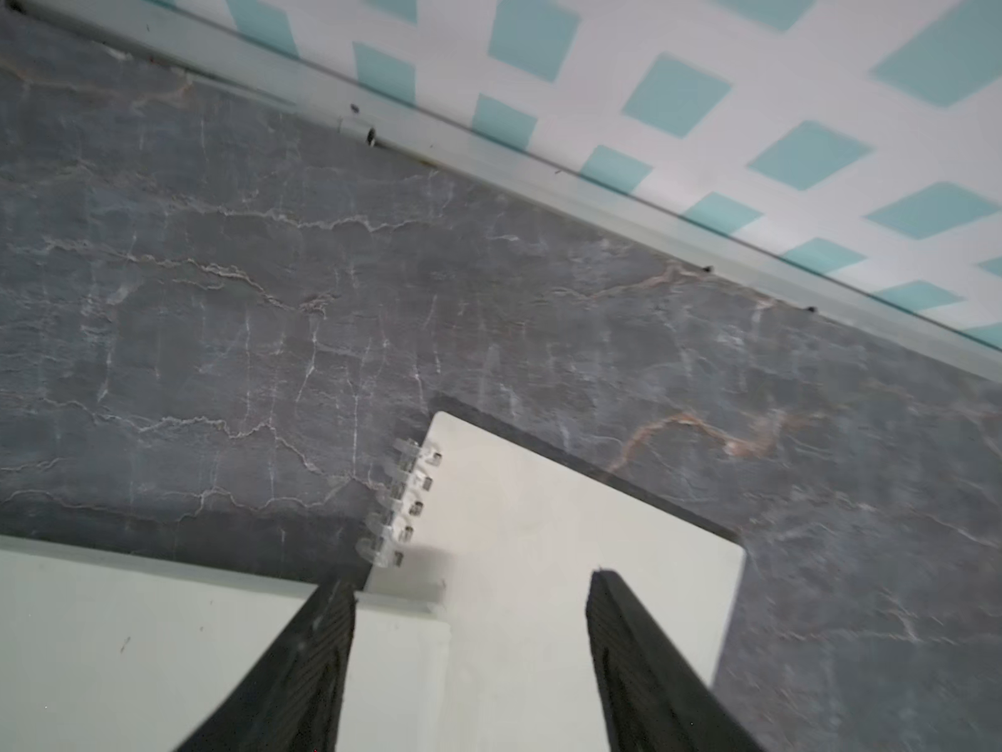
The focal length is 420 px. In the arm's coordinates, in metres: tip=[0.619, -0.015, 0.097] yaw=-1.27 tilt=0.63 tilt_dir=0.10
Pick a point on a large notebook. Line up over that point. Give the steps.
Large notebook: pixel (82, 637)
Going straight down, the gripper lands at: (435, 526)
Error right in the image ≈ -0.118 m
Error up in the image ≈ -0.027 m
Image right, in the arm's axes = (cos(yaw), sin(yaw)) = (cos(-1.27), sin(-1.27)) = (0.296, -0.955)
Image up, in the arm's axes = (-sin(yaw), cos(yaw)) = (0.955, 0.296)
Move = error right × image right + error up × image up = -0.118 × (0.296, -0.955) + (-0.027) × (0.955, 0.296) = (-0.061, 0.105) m
New position = tip + move = (0.619, -0.015) + (-0.061, 0.105) = (0.558, 0.090) m
Length of the move = √((-0.061)² + 0.105²) = 0.121 m
Lined up before the move (within 0.02 m)? 0.121 ≥ 0.02, so no
